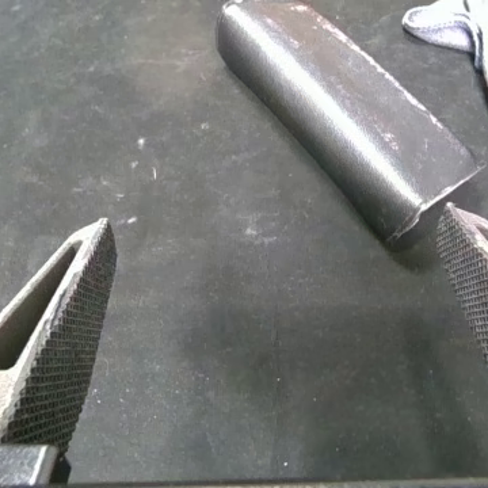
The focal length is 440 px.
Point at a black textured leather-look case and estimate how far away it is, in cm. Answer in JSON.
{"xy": [349, 111], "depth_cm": 22.9}
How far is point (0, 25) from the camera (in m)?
0.325
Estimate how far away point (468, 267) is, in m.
0.106
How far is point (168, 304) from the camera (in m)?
0.214
